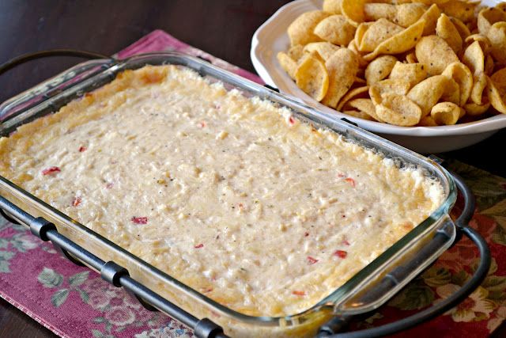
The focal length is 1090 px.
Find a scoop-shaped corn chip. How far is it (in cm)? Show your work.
Location: (399, 41)
Edges: (364, 59), (424, 23)
Size in the image = √((424 − 364)² + (59 − 23)²) = 70 px
Actual size ≈ 5.2 cm
Depth = focal length × actual size ÷ size in the image = 1090 × 5.2 ÷ 70 = 81.0 cm
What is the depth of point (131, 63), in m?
0.839
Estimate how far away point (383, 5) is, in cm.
83.8
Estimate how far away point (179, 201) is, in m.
0.716
